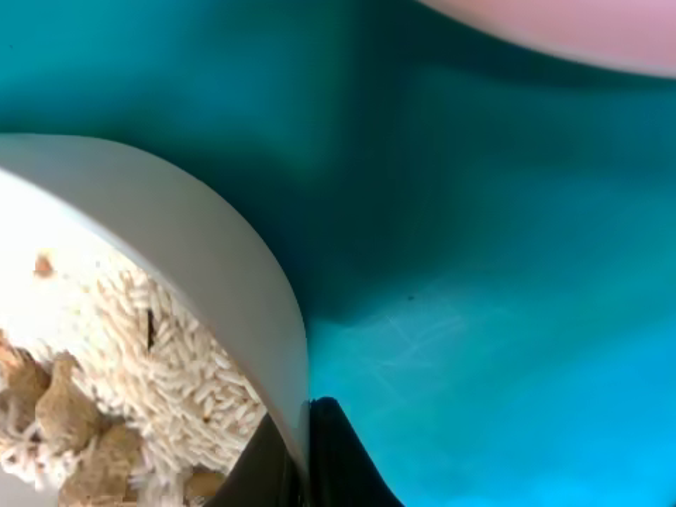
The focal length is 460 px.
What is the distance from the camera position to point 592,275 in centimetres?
9.7

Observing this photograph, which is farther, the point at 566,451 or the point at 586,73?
the point at 566,451

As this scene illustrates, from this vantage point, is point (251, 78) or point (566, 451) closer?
point (251, 78)

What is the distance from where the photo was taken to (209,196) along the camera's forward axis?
98 mm

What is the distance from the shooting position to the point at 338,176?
9.6 centimetres

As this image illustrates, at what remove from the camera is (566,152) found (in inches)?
3.43

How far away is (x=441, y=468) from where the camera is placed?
0.424 ft

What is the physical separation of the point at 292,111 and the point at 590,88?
5.4 centimetres

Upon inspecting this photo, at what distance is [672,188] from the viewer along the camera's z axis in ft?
0.29

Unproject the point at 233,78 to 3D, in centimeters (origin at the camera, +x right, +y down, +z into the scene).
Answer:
(-2.1, -3.5, 9.0)

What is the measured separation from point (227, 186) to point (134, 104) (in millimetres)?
26

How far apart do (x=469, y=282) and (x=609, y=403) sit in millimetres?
46

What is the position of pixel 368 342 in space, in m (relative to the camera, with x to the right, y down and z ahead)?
(0.007, 0.022, 0.114)

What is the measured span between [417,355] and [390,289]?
0.065 feet

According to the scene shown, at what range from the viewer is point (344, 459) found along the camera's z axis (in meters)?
0.07

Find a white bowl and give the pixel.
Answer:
[66,224]

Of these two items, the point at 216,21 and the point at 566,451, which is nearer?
the point at 216,21

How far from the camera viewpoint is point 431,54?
8.3cm
